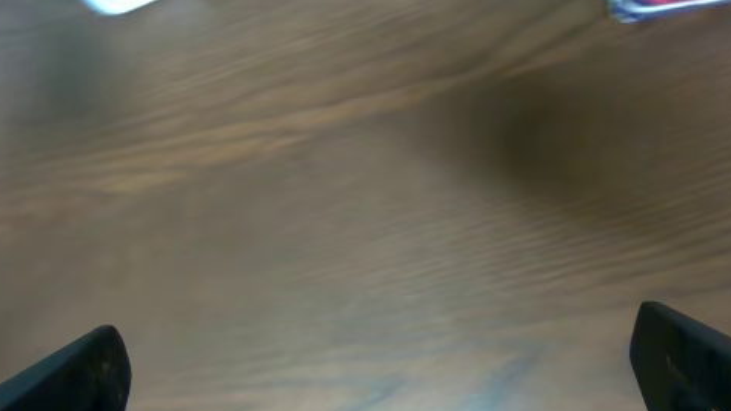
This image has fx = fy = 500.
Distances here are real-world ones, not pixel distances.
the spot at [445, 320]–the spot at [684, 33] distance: 25 centimetres
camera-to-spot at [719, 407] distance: 7 centimetres
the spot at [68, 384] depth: 8 centimetres
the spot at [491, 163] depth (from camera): 34 centimetres
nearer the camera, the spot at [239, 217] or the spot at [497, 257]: the spot at [497, 257]
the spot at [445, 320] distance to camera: 32 centimetres
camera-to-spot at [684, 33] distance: 32 centimetres
